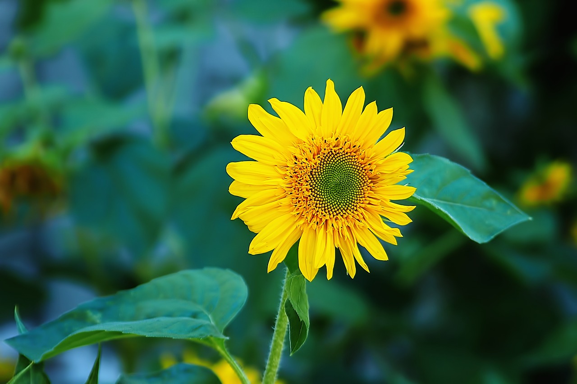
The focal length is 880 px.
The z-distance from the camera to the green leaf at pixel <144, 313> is 54.4 cm.
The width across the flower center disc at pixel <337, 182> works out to 3.8 cm.
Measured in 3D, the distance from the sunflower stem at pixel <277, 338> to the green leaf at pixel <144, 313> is 8.6 cm.
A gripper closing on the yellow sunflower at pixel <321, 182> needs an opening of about 11.8 cm.
